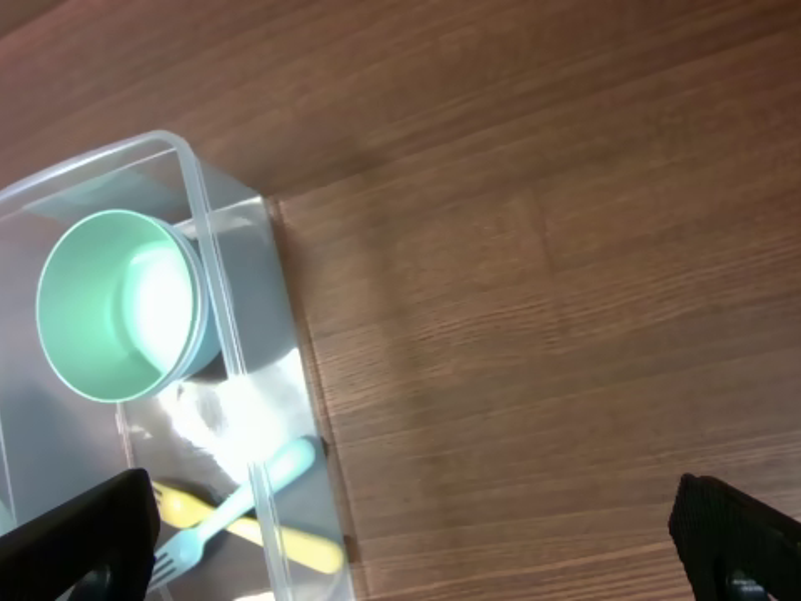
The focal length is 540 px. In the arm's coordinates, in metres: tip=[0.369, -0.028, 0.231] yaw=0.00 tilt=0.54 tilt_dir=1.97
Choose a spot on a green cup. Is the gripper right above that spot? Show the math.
Green cup: at (124, 303)
Going straight down, the gripper lands at: (521, 380)
Error right in the picture ~ -0.276 m
Error up in the picture ~ 0.050 m
Picture right, in the arm's axes = (cos(yaw), sin(yaw)) = (cos(0.00), sin(0.00)) = (1.000, 0.000)
Picture up, in the arm's axes = (-sin(yaw), cos(yaw)) = (0.000, 1.000)
Move = error right * picture right + error up * picture up = -0.276 * (1.000, 0.000) + 0.050 * (0.000, 1.000) = (-0.276, 0.050) m
Target = tip + move = (0.369, -0.028) + (-0.276, 0.050) = (0.093, 0.022) m
Distance to move = sqrt((-0.276)**2 + 0.050**2) = 0.280 m
Lined up (within 0.02 m)? 0.280 >= 0.02, so no
